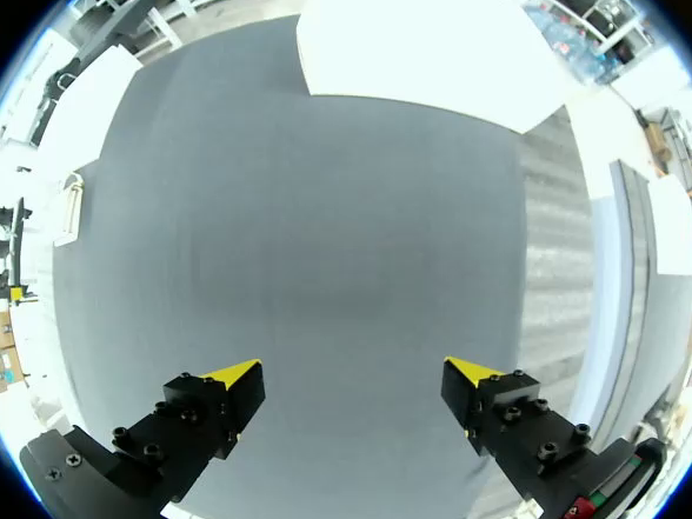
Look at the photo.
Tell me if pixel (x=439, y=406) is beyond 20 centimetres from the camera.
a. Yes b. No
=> a.
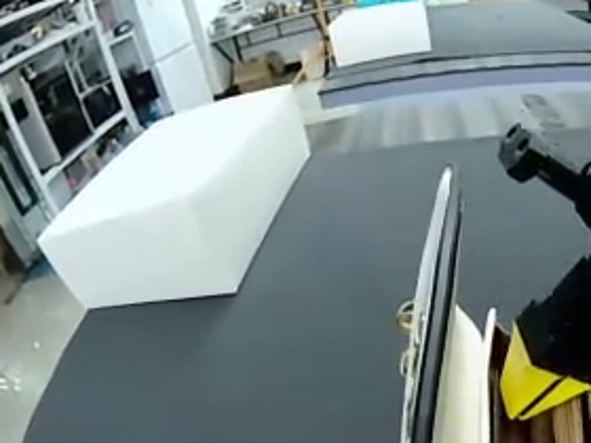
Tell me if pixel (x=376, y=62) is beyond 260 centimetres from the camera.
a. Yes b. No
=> b.
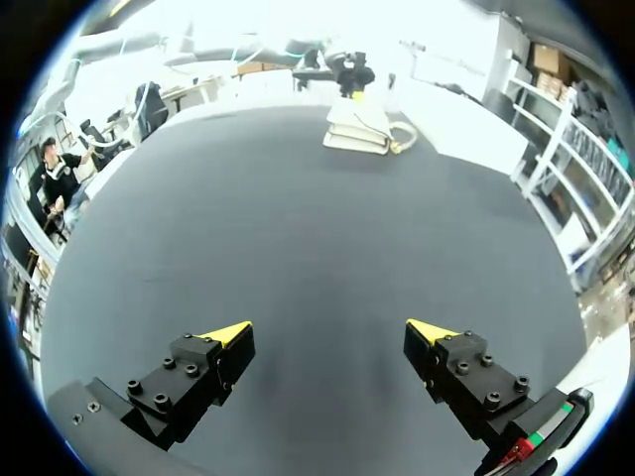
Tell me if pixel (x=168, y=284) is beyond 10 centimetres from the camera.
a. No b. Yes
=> b.
